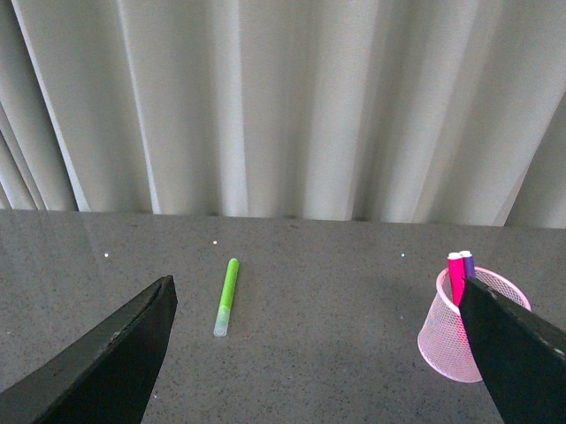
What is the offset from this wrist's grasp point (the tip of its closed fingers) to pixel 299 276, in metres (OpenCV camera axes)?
(0.016, 0.066, 0.416)

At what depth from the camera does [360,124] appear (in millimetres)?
547

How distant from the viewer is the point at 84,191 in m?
0.619

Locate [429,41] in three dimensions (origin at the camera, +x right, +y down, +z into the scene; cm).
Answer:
(20.9, -25.1, 49.8)

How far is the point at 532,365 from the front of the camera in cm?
7.4

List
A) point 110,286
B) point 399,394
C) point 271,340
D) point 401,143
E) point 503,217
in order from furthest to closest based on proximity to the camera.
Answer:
1. point 503,217
2. point 401,143
3. point 110,286
4. point 271,340
5. point 399,394

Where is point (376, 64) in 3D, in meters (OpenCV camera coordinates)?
(0.136, -0.222, 0.512)

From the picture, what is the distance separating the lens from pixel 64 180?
62.9 cm

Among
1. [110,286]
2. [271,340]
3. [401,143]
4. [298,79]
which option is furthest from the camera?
[401,143]

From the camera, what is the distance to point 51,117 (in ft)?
1.769

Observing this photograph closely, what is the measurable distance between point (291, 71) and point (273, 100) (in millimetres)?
50

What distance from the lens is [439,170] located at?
24.39 inches

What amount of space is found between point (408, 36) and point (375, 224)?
1.021 feet

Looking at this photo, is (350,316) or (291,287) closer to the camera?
(350,316)

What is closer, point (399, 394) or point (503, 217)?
point (399, 394)

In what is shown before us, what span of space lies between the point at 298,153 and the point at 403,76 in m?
0.206

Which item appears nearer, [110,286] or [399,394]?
[399,394]

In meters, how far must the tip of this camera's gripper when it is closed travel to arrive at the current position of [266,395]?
0.308

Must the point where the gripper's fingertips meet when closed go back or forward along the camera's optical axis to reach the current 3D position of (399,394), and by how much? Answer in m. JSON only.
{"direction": "forward", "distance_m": 0.268}

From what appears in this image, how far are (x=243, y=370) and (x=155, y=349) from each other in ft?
1.071

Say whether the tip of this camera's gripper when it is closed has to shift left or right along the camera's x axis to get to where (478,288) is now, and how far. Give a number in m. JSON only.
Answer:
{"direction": "right", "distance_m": 0.043}

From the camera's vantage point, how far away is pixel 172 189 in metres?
0.629

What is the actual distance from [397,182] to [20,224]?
0.663 meters

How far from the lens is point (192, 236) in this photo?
1.952 feet

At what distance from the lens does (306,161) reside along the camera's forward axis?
2.023ft

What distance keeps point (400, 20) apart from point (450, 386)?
48.6 centimetres

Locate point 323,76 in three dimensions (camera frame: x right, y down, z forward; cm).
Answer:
(6.0, -21.0, 52.5)
